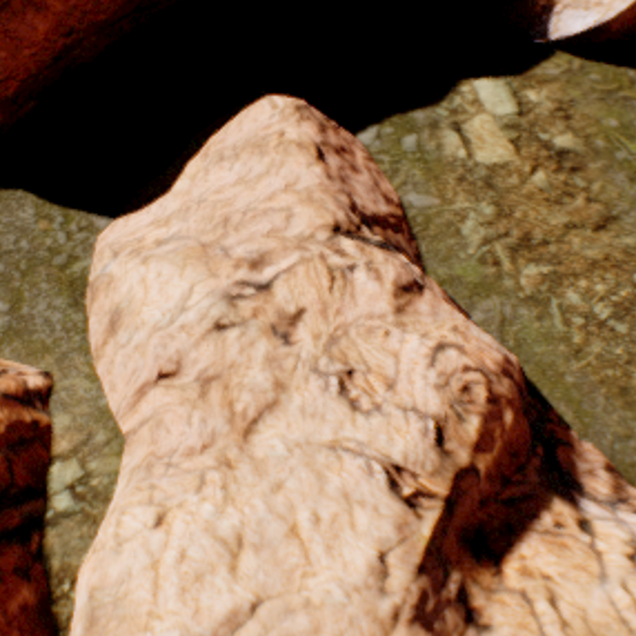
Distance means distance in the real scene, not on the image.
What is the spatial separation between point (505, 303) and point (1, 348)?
46.9ft

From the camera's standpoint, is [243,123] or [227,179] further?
[243,123]

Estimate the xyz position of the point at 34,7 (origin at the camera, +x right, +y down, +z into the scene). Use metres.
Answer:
(-8.58, -9.41, 19.61)

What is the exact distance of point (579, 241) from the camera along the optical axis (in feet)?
76.3

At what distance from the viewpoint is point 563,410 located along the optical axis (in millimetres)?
19474

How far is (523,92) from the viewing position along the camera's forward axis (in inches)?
1061

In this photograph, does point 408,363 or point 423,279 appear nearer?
point 408,363

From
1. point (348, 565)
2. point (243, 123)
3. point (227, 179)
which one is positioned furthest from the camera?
point (243, 123)

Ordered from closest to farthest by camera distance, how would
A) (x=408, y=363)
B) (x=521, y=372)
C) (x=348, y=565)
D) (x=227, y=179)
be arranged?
1. (x=348, y=565)
2. (x=408, y=363)
3. (x=521, y=372)
4. (x=227, y=179)

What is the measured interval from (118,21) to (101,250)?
32.6 ft

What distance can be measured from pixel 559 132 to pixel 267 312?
47.9 feet

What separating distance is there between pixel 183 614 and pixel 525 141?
63.3ft

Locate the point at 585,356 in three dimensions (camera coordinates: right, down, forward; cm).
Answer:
(701, 87, 2066)

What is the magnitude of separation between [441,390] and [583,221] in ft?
35.9

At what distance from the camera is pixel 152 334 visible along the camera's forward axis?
17.2 meters

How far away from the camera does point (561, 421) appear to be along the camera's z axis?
1913cm

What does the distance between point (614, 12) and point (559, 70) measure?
9.09 ft

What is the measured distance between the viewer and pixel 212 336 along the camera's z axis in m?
16.6

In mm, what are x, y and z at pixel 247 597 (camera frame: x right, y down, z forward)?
(-1415, 5102, 13928)

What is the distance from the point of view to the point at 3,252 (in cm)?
2042

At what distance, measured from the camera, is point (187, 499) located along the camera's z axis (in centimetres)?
1527

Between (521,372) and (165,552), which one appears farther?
(521,372)

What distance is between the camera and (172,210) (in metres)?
20.5
